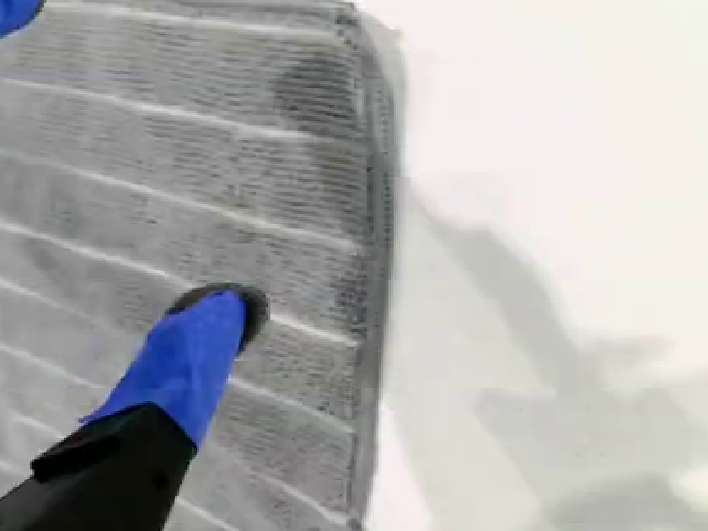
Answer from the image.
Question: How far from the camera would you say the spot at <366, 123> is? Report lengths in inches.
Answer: 6.4 inches

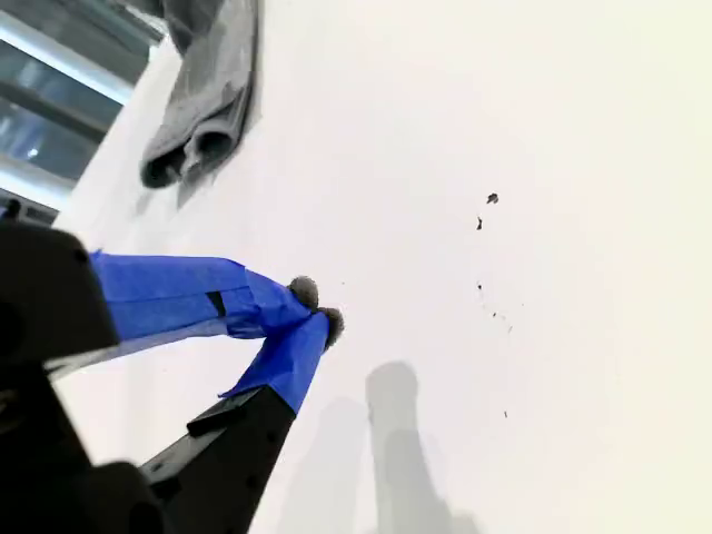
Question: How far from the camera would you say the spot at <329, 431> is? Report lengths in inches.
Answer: 6.6 inches

